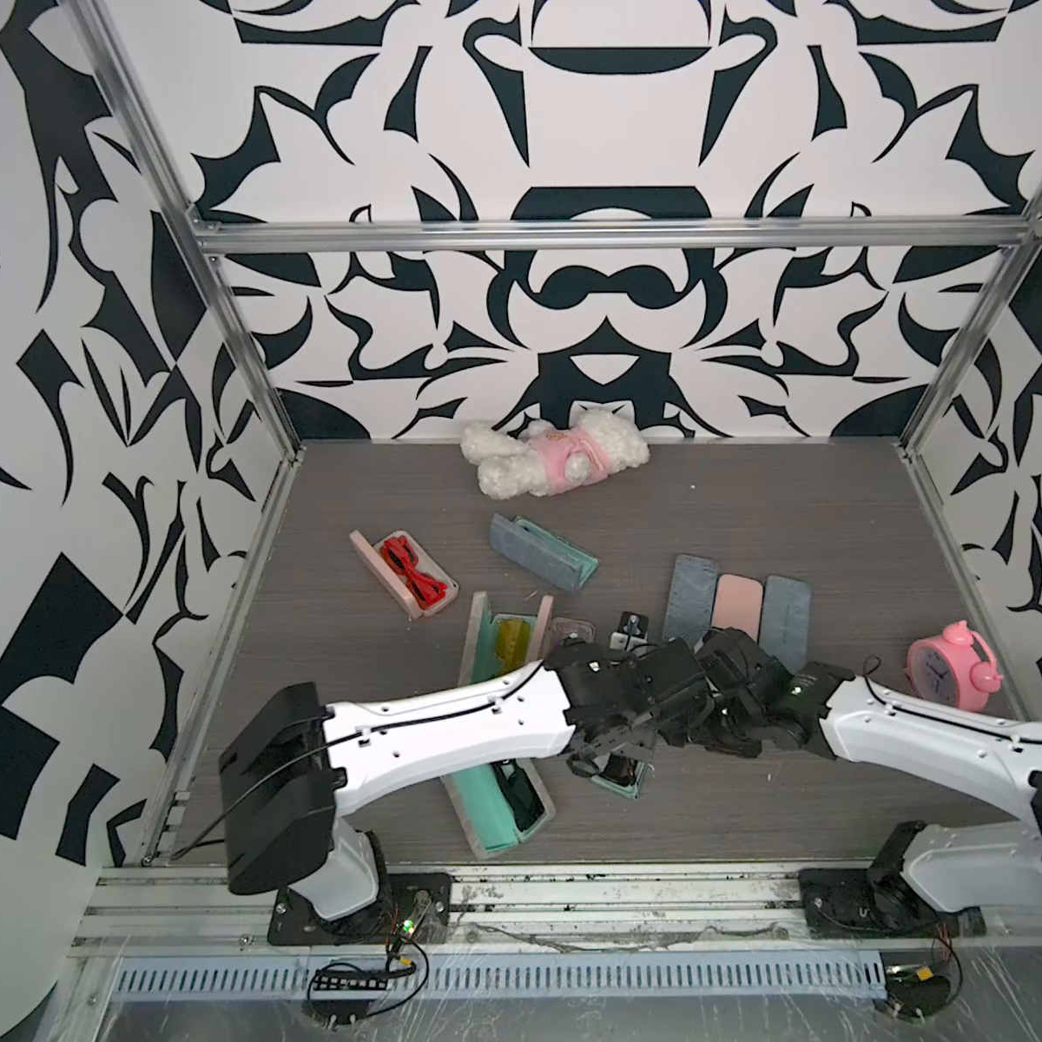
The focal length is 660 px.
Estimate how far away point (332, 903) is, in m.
0.60
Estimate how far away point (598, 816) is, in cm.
82.1
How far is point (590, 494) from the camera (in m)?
1.14
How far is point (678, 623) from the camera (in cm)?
95.6
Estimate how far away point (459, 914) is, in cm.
75.2
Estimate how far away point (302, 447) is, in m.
1.24
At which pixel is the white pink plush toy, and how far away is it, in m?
(545, 457), 1.079 m
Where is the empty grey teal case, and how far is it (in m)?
(529, 544), 0.991 m
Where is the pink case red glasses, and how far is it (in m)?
(422, 587), 1.007 m
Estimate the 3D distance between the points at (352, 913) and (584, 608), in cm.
51.6
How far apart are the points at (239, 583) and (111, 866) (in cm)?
42.5
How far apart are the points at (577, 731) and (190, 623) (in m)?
0.72
